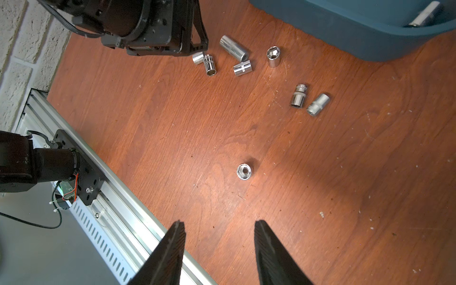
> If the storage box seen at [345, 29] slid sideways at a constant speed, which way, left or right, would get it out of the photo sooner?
right
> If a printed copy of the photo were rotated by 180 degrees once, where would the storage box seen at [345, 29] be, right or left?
left
